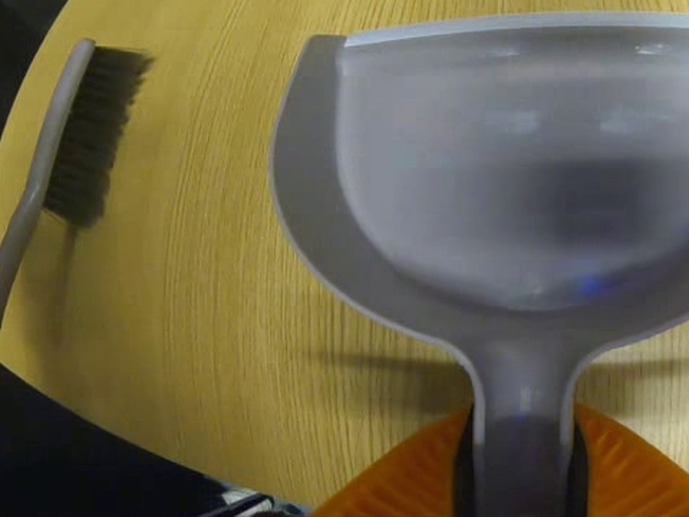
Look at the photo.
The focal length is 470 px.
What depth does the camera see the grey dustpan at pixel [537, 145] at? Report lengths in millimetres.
163

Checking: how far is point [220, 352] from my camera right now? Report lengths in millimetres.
244

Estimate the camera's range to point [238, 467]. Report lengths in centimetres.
23.7

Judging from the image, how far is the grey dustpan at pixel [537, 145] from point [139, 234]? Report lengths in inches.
9.8

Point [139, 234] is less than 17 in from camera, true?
Yes

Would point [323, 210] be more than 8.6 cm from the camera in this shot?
Yes

